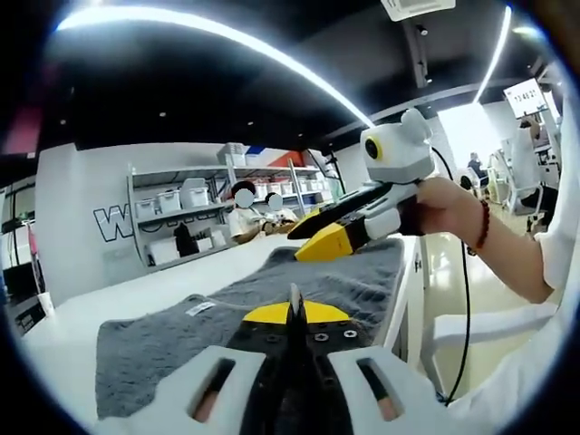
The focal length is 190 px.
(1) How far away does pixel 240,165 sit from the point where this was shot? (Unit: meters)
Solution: 2.93 m
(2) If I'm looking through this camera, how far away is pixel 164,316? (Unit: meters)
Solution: 0.23 m
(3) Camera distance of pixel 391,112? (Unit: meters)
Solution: 3.85 m
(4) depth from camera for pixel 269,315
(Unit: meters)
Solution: 0.09 m
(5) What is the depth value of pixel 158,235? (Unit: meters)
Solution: 2.25 m
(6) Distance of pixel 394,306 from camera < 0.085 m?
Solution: no
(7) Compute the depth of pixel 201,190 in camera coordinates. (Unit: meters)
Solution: 2.28 m
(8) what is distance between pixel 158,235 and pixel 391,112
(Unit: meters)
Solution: 5.54 m
